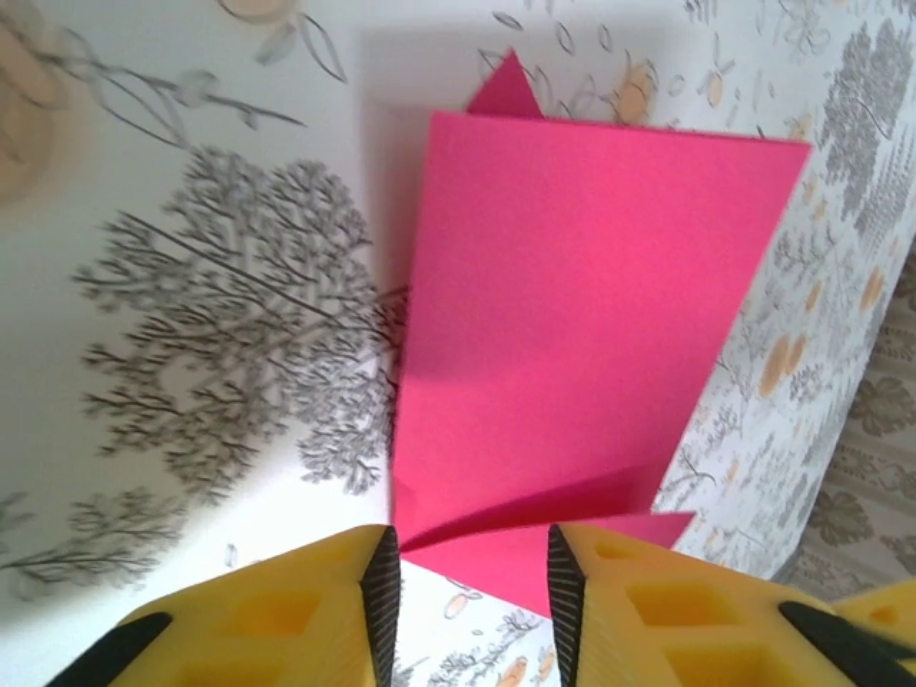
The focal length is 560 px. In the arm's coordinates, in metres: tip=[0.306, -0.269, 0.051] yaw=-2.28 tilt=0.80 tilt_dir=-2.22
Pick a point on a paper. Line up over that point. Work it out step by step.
Paper: at (587, 254)
Where the gripper would land: (351, 463)
Offset right in the image ≈ 0.043 m
Offset up in the image ≈ 0.041 m
Image right, in the arm's axes = (cos(yaw), sin(yaw)) = (cos(-2.28), sin(-2.28)) = (-0.651, -0.759)
Image up, in the arm's axes = (-sin(yaw), cos(yaw)) = (0.759, -0.651)
Move = offset right * image right + offset up * image up = 0.043 * (-0.651, -0.759) + 0.041 * (0.759, -0.651) = (0.003, -0.059) m
Target = tip + move = (0.306, -0.269) + (0.003, -0.059) = (0.309, -0.328) m
Distance to move = sqrt(0.003^2 + (-0.059)^2) = 0.059 m
Lined up to begin with (within 0.02 m)? 0.059 >= 0.02, so no
